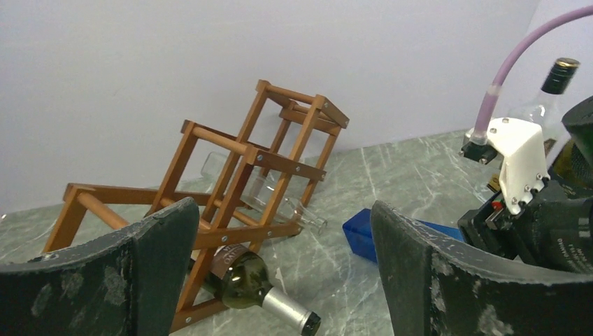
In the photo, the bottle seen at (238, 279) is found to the left of the gripper.
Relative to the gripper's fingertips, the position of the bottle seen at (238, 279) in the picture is lower.
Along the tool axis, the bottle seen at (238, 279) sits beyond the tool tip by 5 cm.
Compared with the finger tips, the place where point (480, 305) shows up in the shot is lower.
